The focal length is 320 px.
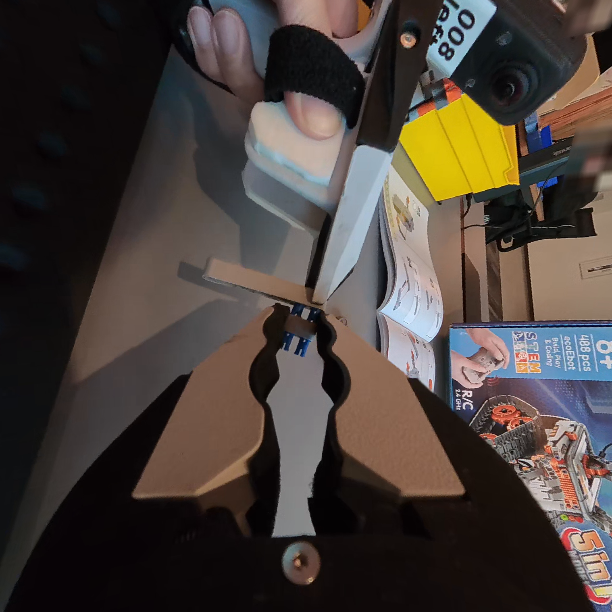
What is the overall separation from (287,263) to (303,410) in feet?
0.33

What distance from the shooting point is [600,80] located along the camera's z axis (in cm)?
442.5

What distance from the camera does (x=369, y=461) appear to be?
0.218ft

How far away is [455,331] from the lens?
39.3 cm

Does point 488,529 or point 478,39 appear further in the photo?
point 478,39

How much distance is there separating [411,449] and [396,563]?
2.6 cm

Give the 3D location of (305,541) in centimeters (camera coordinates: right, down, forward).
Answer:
(0.0, 3.9, 4.9)

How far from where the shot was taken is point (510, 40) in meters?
0.17

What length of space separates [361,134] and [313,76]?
1.01 inches

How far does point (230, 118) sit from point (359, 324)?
17.5 cm

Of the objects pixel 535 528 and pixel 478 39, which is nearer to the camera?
pixel 535 528

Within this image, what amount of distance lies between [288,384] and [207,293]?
78 millimetres

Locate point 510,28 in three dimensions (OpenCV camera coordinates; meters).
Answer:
(0.096, -0.127, 0.165)

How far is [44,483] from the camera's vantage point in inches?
4.25

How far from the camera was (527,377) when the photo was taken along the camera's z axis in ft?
1.15

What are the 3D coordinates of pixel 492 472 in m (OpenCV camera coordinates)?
(0.039, 0.035, 0.064)

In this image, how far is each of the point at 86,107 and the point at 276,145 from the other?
0.07 m

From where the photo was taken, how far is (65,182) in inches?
4.55

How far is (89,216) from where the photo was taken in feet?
0.40

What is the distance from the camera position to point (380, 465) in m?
0.07
